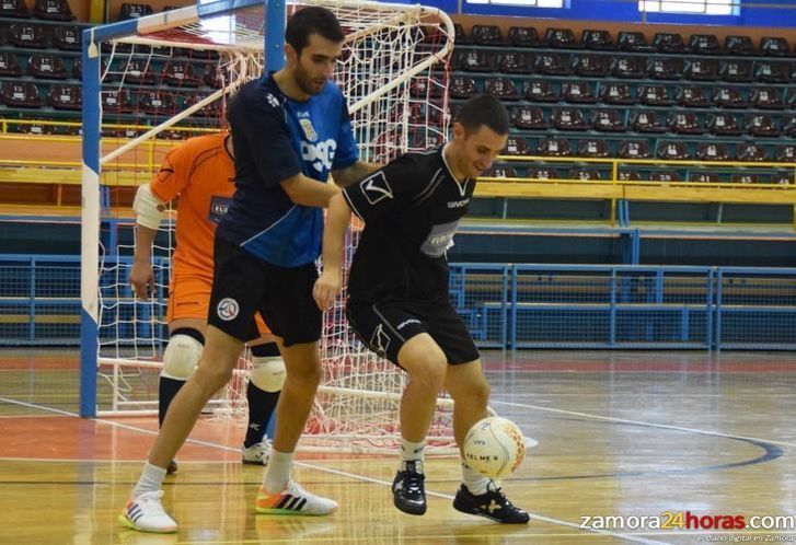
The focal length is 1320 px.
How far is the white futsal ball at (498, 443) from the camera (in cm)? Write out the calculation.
Endpoints: (463, 447), (526, 447)
Actual span ≈ 22.9 cm
Span in the image = 526 - 463 = 63 px
Depth = focal length × actual span / span in the image = 1320 × 22.9 / 63 = 479.8 cm
